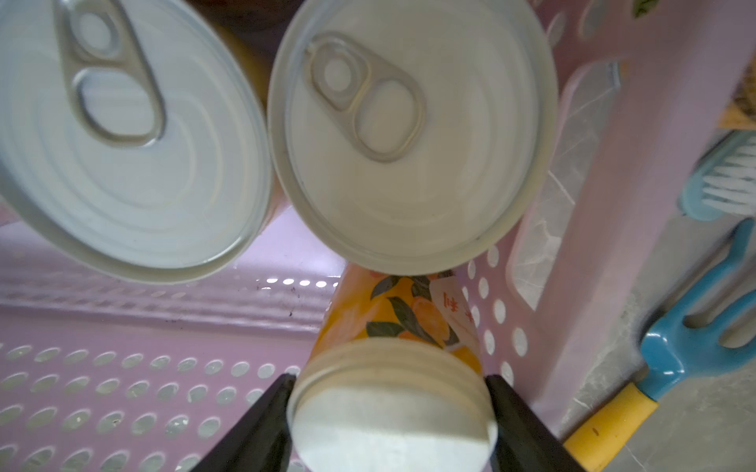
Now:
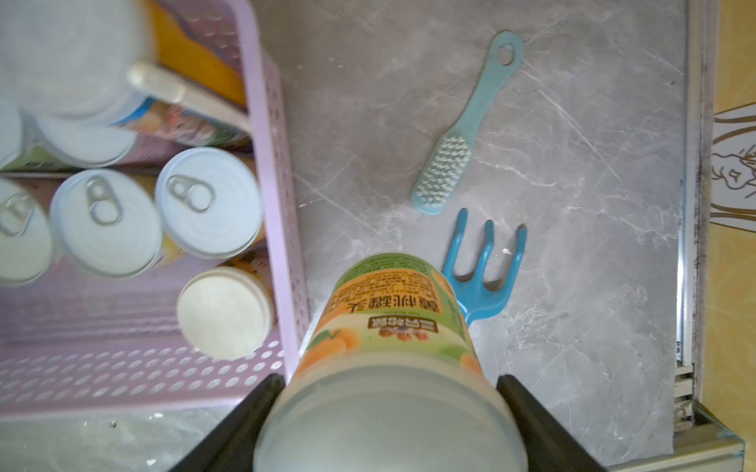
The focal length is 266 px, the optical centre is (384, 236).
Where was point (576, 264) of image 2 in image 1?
out of view
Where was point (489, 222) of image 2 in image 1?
out of view
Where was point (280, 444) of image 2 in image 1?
moved
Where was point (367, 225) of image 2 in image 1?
hidden
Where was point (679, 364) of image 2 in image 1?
out of view
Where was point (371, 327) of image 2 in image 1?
moved
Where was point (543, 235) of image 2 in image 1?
out of view
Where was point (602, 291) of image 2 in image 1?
out of view
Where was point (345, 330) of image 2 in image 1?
moved
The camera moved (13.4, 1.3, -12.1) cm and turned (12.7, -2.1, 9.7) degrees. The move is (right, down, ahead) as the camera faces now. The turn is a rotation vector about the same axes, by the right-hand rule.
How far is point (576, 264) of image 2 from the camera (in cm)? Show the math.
Match in image 1: out of view, so can't triangulate
Depth by eye ≈ 28.1 cm
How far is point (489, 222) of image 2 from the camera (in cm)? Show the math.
Match in image 1: out of view, so can't triangulate
Depth by eye ≈ 26.9 cm
